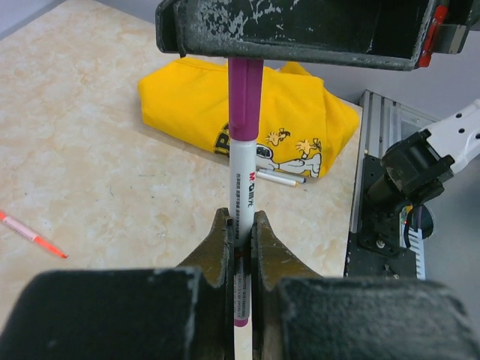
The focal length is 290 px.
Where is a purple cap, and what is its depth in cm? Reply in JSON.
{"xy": [245, 71], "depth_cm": 9.0}
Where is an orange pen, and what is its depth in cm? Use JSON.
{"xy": [27, 232], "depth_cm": 36.1}
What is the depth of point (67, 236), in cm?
37.6
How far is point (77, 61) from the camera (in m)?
0.549
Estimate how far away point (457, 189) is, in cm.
58.0
